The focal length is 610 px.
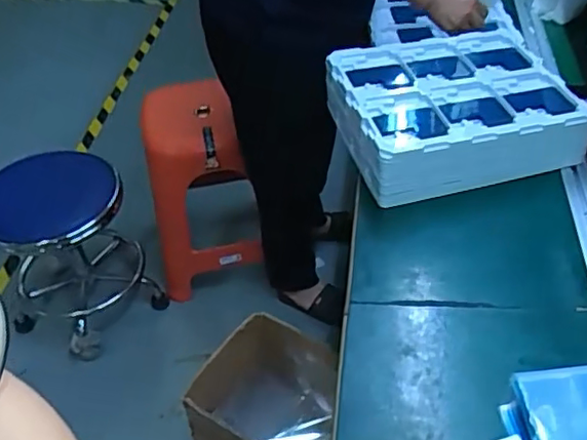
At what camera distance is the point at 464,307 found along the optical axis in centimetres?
70.1

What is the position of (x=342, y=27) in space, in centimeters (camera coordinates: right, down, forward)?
(8.9, -34.5, 112.3)

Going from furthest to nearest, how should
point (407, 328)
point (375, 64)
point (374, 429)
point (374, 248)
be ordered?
point (375, 64)
point (374, 248)
point (407, 328)
point (374, 429)

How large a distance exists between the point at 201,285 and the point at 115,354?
0.876 ft

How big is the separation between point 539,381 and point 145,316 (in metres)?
1.193

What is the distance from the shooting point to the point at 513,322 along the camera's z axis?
682mm

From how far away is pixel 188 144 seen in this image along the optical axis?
4.660ft

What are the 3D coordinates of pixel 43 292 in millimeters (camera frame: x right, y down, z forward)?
(-606, 181, 1554)

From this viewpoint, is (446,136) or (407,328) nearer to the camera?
(407,328)

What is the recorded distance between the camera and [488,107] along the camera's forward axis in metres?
0.883

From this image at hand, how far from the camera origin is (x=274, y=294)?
5.079 feet

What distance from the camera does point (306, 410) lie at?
4.172 feet

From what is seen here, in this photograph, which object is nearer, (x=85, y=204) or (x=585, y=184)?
(x=585, y=184)

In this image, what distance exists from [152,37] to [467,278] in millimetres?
2364

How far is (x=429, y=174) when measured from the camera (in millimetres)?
813

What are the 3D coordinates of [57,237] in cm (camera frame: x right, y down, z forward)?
(-51.3, 4.1, 140.1)

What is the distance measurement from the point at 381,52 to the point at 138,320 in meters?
0.963

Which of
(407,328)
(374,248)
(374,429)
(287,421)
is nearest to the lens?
(374,429)

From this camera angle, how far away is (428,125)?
0.849 meters

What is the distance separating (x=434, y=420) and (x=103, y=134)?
184.4 cm

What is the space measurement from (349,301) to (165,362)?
35.16 inches

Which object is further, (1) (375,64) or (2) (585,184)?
(1) (375,64)

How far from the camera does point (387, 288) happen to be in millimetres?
737
